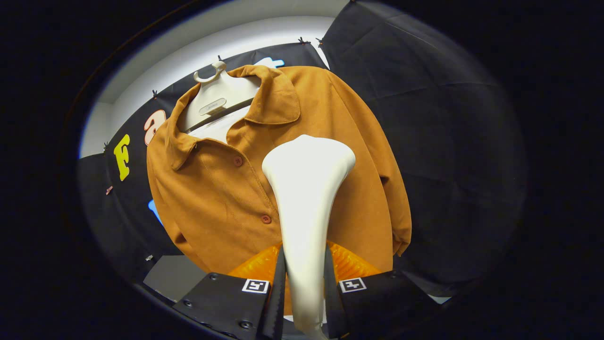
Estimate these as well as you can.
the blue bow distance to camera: no blue bow visible
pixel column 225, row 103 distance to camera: 193 mm
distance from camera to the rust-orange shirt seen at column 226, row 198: 205 mm
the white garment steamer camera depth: 118 mm
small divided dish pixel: not in view
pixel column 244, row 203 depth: 207 mm
